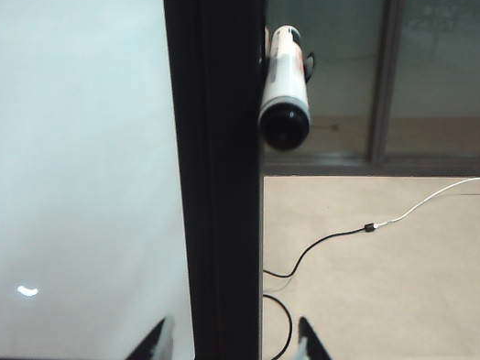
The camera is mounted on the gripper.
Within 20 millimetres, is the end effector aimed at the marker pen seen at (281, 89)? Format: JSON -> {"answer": false}
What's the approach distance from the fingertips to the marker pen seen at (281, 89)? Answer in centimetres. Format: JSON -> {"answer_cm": 6.0}
